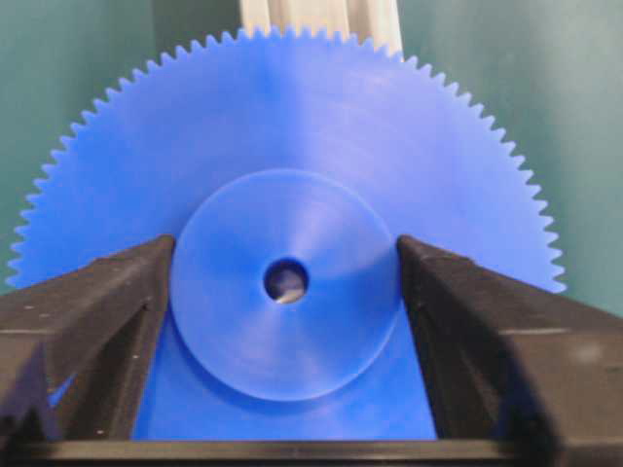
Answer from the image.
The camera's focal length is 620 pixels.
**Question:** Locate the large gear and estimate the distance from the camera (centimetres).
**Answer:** 291,107, 15.9 cm

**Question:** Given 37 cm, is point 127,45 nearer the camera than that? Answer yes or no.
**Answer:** Yes

